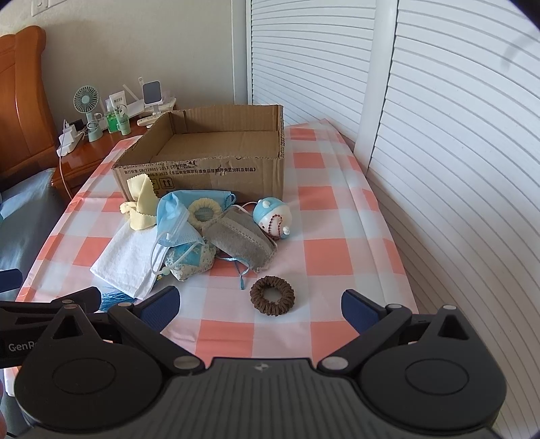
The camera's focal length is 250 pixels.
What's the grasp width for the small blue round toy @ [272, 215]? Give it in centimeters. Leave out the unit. 5
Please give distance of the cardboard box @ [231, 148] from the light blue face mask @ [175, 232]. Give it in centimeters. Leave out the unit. 26
